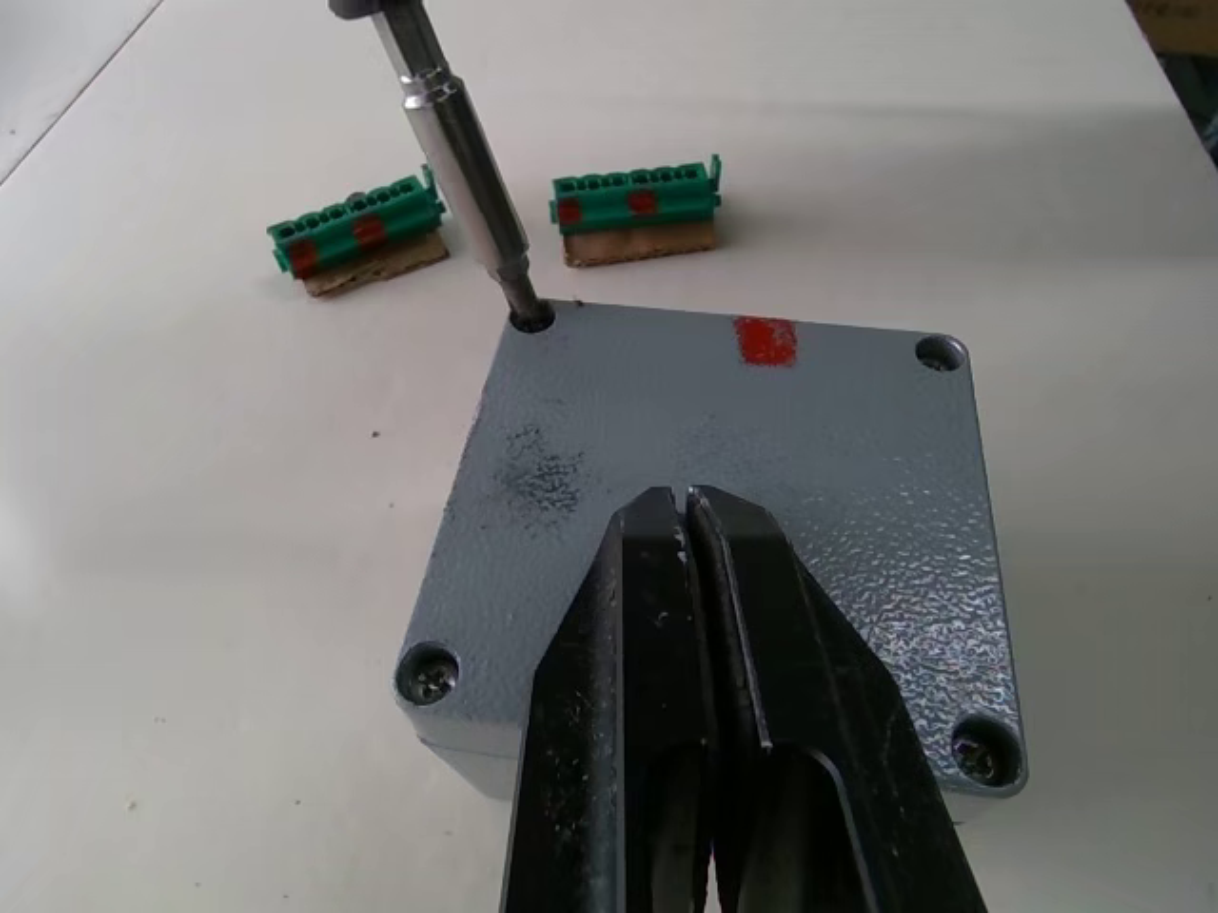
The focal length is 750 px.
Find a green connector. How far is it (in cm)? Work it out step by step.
Position in the image: (332, 236)
Opposite edges: (347, 200), (367, 251)
Size in the image = √((367 - 347)² + (251 - 200)²) = 55 px
True size ≈ 1.5 cm
Depth = focal length · true size / size in the image = 750 · 1.5 / 55 = 20.5 cm
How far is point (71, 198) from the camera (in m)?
0.246
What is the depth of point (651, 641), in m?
0.067
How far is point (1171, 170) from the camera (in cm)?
23.8
